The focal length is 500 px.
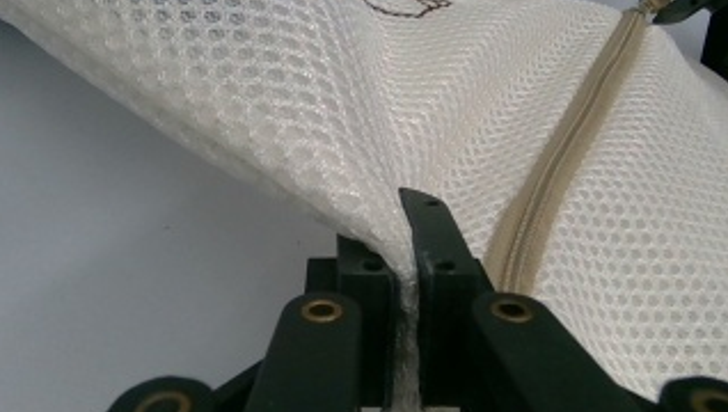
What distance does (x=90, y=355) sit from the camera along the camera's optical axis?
0.11m

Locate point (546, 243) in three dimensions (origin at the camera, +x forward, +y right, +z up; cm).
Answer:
(11.2, 4.0, -0.8)

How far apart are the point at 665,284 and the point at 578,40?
0.11 meters

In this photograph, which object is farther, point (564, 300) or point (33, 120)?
point (33, 120)

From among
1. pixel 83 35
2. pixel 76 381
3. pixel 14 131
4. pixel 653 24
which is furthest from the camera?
pixel 653 24

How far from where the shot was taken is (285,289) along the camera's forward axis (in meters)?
0.14

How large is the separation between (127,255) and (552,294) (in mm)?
99

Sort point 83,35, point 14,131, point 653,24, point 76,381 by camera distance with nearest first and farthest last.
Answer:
1. point 83,35
2. point 76,381
3. point 14,131
4. point 653,24

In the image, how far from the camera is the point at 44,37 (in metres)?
0.09

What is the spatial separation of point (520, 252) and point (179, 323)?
0.08 m

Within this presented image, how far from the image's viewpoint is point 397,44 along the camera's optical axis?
0.16 metres

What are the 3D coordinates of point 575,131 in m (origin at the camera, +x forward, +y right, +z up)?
(0.152, 0.063, 0.022)

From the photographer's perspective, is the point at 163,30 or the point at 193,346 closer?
the point at 163,30

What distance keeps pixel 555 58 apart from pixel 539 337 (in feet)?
0.48

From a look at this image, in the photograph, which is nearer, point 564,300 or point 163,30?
point 163,30

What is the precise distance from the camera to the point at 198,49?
83 mm

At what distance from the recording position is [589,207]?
0.12 metres

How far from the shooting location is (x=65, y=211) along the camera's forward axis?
11.8 cm

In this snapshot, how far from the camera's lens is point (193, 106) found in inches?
3.21

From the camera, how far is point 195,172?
0.461 feet

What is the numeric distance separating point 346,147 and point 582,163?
8.1cm

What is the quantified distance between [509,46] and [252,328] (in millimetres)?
130

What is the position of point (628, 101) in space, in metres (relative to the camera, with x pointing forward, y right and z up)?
(0.171, 0.089, 0.035)
